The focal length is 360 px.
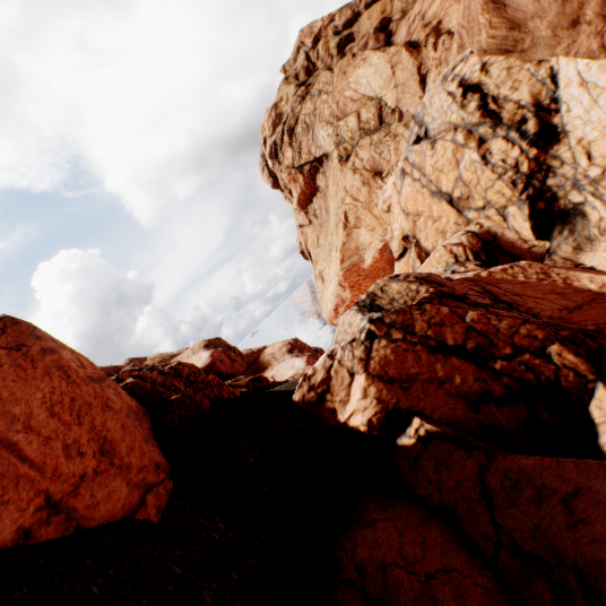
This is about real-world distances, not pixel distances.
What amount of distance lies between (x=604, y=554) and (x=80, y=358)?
373 inches

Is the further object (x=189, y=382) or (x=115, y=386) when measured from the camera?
(x=189, y=382)

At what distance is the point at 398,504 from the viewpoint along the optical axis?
6810 mm

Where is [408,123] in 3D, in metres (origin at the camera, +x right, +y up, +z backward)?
(7.53, 12.75, -25.62)

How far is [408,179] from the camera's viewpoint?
60.9 feet

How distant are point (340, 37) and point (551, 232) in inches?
1182

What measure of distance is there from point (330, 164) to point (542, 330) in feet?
89.3

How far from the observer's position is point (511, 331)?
8.48 m

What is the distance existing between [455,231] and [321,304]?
64.7ft

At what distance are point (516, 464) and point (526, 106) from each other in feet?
45.1

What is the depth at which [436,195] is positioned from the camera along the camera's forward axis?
17.0 m

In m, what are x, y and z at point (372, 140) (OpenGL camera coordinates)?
(5.23, 12.19, -27.03)

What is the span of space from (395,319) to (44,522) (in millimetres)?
7912

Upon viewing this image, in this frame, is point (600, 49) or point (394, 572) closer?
point (394, 572)

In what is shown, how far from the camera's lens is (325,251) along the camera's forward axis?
1337 inches

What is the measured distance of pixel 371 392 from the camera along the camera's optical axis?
8.23 m

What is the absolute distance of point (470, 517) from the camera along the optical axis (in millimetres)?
5847

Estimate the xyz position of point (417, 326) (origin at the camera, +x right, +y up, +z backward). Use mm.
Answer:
(2847, -566, -8975)

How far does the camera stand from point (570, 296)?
33.3 ft

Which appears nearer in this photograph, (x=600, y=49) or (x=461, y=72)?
(x=600, y=49)

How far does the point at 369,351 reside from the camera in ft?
29.3

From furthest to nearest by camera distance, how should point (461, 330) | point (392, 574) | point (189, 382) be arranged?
1. point (189, 382)
2. point (461, 330)
3. point (392, 574)

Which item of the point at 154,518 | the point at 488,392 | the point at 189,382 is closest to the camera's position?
the point at 154,518
